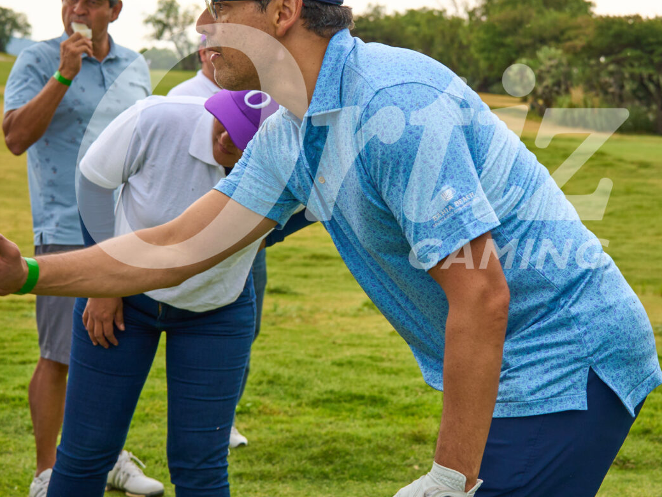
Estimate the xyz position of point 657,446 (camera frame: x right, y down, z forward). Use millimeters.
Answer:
(1771, 1074, 5800)

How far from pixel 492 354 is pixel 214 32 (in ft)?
3.00

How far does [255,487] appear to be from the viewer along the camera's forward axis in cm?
521

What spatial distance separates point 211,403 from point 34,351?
5.62 meters

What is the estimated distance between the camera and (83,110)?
489cm

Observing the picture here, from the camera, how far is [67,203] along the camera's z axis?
4.83 m

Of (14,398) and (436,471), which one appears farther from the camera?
(14,398)

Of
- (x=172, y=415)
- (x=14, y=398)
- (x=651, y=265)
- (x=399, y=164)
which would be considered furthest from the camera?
(x=651, y=265)

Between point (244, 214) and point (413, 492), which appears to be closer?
point (413, 492)

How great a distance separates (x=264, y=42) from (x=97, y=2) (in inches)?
105

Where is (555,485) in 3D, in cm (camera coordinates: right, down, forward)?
(46, 48, 218)

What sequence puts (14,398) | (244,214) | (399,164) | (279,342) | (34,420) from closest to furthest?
(399,164) → (244,214) → (34,420) → (14,398) → (279,342)

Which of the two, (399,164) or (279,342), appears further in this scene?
(279,342)

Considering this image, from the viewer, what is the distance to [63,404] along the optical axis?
187 inches

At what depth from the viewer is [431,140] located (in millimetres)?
1995

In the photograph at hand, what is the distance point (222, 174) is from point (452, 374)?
5.43 feet

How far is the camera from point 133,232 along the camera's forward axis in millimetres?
2870

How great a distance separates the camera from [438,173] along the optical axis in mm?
1994

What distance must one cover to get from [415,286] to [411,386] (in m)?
5.27

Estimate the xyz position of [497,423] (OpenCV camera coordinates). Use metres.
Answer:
(0.34, 0.35, 2.19)

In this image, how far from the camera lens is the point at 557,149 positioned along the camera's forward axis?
5838mm

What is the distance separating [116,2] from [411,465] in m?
2.63

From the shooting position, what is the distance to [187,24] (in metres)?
3.81
